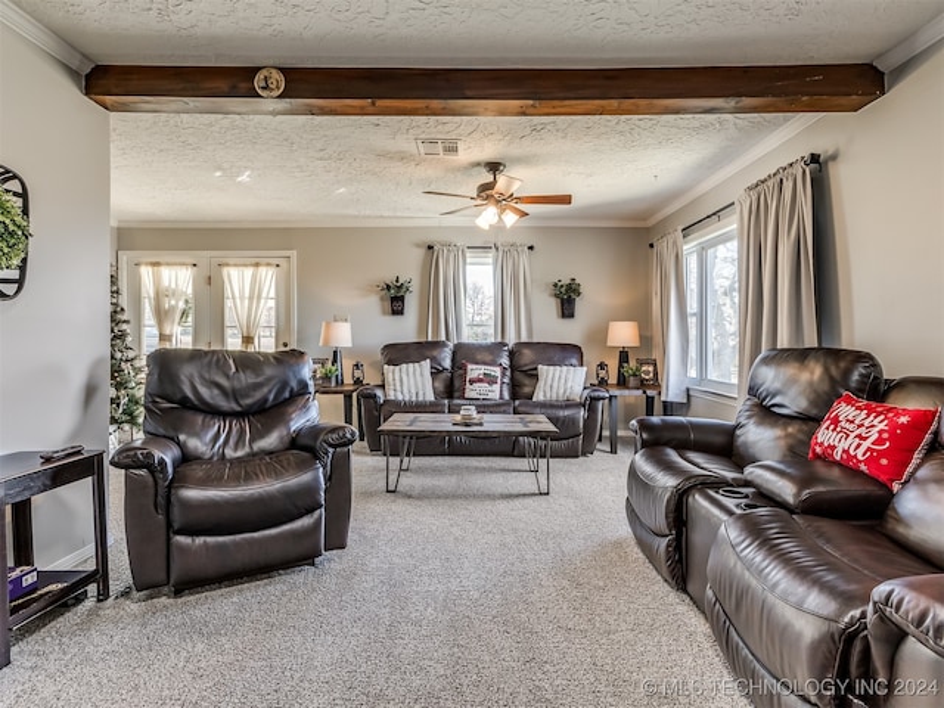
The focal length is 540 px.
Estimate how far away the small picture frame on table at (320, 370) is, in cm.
594.1
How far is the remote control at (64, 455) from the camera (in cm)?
218.0
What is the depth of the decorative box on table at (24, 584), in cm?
205.5
